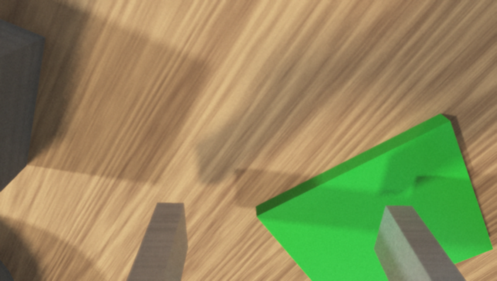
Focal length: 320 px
To reach the tile at (357, 197), the hand has to go right.
Of the point at (302, 143) and the point at (356, 59), the fingers are closer to the point at (302, 143).
In the wrist camera view, aligning the jaws with the point at (492, 102) takes a move of 7.6 cm to the right and 3.3 cm up.
For the fingertips to be even with the tile at (357, 197), the arm must advance 2.1 cm.
By my estimate, the point at (492, 102) is 11.3 cm from the camera.
